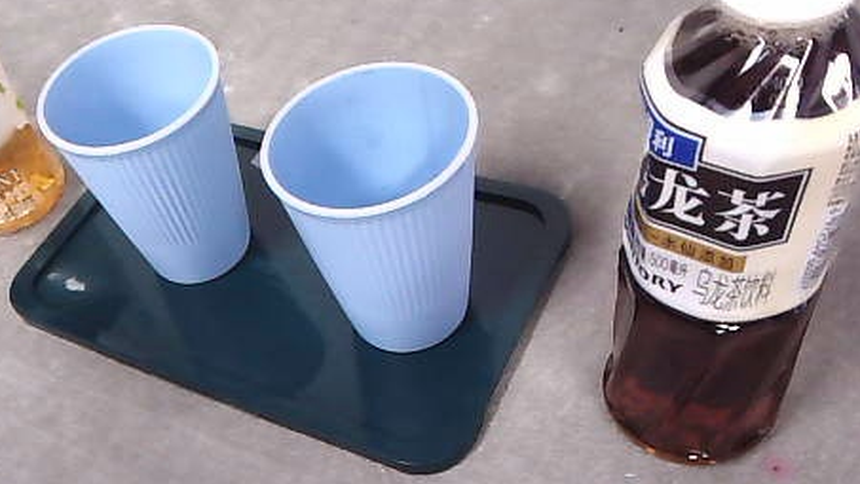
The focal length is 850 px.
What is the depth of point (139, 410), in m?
0.413
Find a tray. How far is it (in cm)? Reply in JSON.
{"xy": [259, 338], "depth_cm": 41.9}
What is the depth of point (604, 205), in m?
0.422
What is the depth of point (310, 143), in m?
0.361
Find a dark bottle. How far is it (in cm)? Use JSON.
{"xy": [769, 84], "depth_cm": 20.4}
